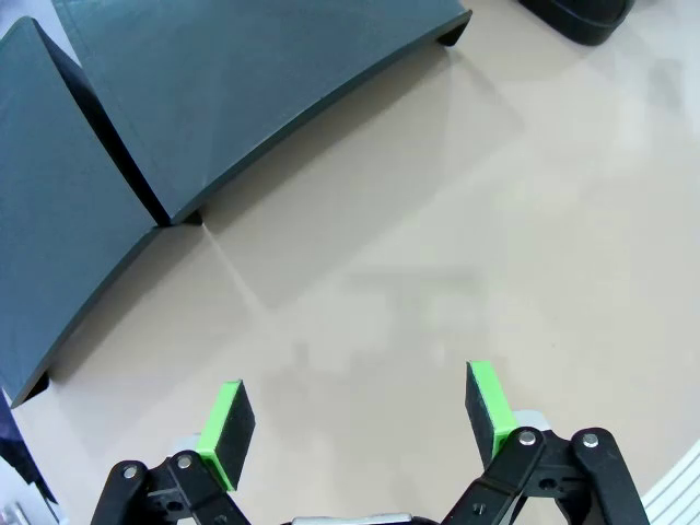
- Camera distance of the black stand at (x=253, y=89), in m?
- 0.198 metres
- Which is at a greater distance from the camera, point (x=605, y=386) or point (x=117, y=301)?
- Point (x=117, y=301)
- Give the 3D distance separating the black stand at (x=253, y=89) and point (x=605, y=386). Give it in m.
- 0.284 metres
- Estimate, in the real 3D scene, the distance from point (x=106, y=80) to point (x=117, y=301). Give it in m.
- 0.168 metres
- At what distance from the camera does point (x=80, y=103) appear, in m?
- 0.201 metres
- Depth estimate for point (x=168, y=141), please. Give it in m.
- 0.201 metres
